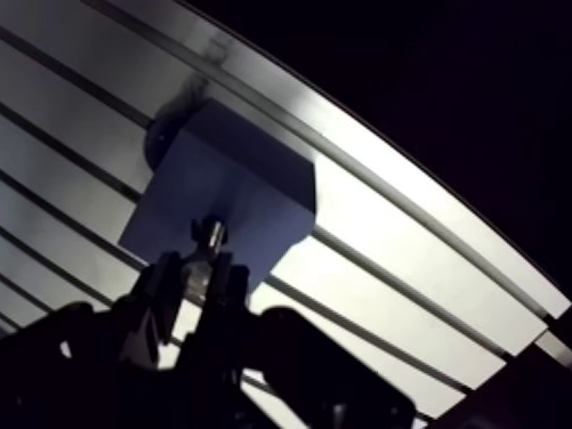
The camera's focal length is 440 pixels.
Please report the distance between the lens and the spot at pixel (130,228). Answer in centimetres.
21.1 centimeters

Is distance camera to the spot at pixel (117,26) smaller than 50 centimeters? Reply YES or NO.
YES

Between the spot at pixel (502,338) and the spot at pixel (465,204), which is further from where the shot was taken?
The spot at pixel (502,338)

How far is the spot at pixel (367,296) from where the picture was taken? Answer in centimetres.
30.8 centimeters

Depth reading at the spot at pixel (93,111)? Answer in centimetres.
25.7 centimeters

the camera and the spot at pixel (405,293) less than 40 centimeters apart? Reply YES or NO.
YES

